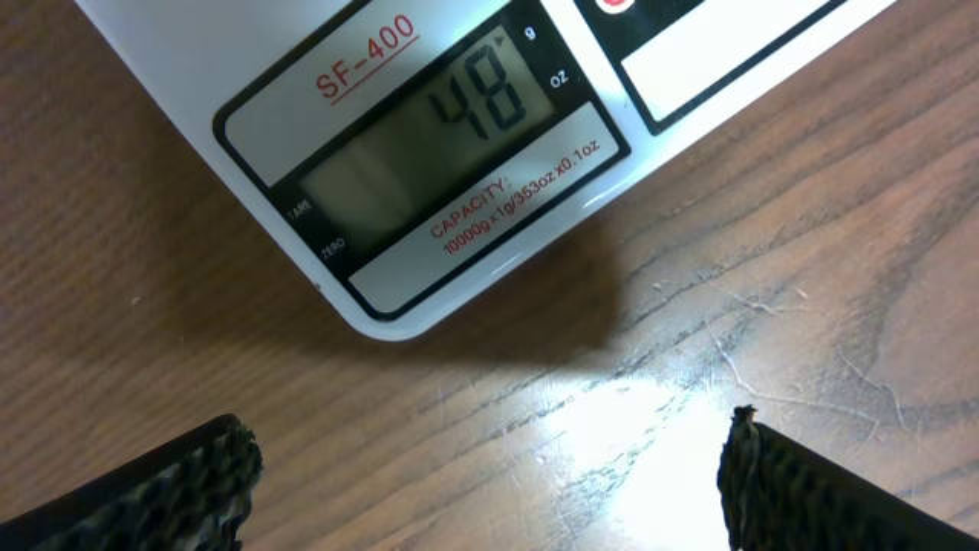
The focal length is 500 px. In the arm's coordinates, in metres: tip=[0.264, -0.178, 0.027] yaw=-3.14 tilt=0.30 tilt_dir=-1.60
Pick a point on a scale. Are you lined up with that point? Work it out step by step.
Scale: pixel (419, 129)
Where the gripper would land: (485, 378)
Gap right in the picture ≈ -0.014 m
Gap up in the picture ≈ 0.062 m
Picture right, in the arm's axes = (cos(yaw), sin(yaw)) = (cos(-3.14), sin(-3.14)) = (-1.000, -0.002)
Picture up, in the arm's axes = (-sin(yaw), cos(yaw)) = (0.002, -1.000)
Move = gap right × picture right + gap up × picture up = -0.014 × (-1.000, -0.002) + 0.062 × (0.002, -1.000) = (0.014, -0.062) m
Target = tip + move = (0.264, -0.178) + (0.014, -0.062) = (0.278, -0.240) m
Distance to move = √(0.014² + (-0.062)²) = 0.064 m
Lined up (within 0.02 m)? 0.064 ≥ 0.02, so no
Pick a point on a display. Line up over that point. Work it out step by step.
Display: pixel (453, 123)
Where the gripper would land: (485, 378)
Gap right in the picture ≈ -0.007 m
Gap up in the picture ≈ 0.063 m
Picture right, in the arm's axes = (cos(yaw), sin(yaw)) = (cos(-3.14), sin(-3.14)) = (-1.000, -0.002)
Picture up, in the arm's axes = (-sin(yaw), cos(yaw)) = (0.002, -1.000)
Move = gap right × picture right + gap up × picture up = -0.007 × (-1.000, -0.002) + 0.063 × (0.002, -1.000) = (0.007, -0.063) m
Target = tip + move = (0.264, -0.178) + (0.007, -0.063) = (0.271, -0.241) m
Distance to move = √(0.007² + (-0.063)²) = 0.063 m
Lined up already (within 0.02 m)? 0.063 ≥ 0.02, so no
